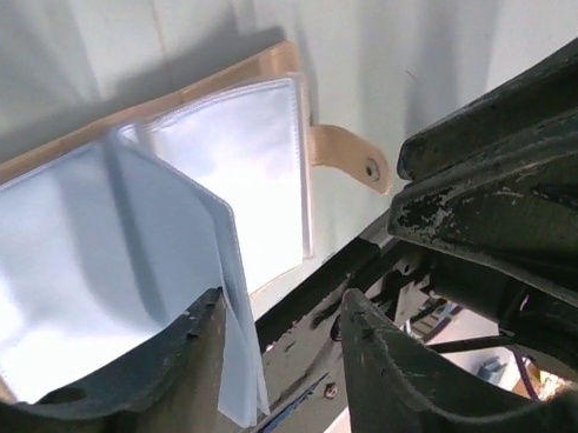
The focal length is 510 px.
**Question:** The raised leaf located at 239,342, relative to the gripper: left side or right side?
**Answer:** left

